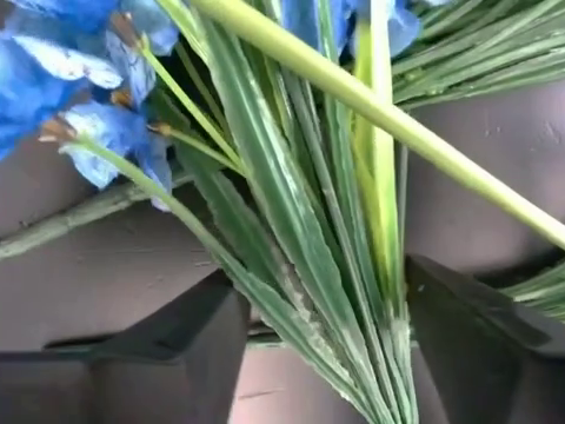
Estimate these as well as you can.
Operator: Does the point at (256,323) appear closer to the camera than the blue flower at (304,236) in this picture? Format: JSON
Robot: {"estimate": false}
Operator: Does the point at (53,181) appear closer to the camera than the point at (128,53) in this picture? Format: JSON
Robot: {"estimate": false}
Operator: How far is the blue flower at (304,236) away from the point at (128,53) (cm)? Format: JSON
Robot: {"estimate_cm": 5.3}
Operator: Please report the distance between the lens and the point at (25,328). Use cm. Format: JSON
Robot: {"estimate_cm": 10.9}
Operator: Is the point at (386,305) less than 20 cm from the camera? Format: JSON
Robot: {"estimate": true}
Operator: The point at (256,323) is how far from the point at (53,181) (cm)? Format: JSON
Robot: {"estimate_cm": 6.6}
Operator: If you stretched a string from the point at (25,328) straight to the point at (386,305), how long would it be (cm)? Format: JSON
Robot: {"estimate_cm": 9.8}
